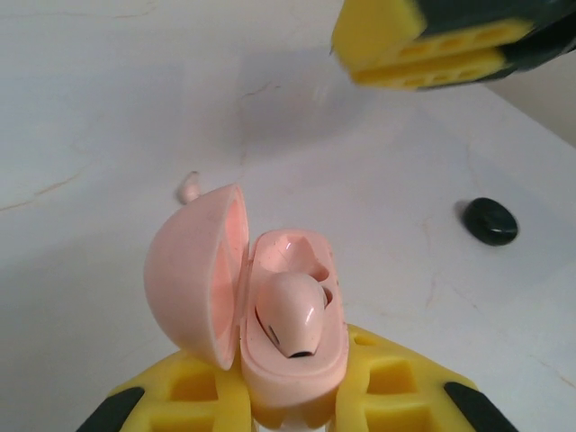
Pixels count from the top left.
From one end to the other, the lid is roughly 3 cm.
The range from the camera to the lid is 6 cm.
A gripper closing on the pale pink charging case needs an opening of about 4 cm.
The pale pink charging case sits 6 cm from the camera.
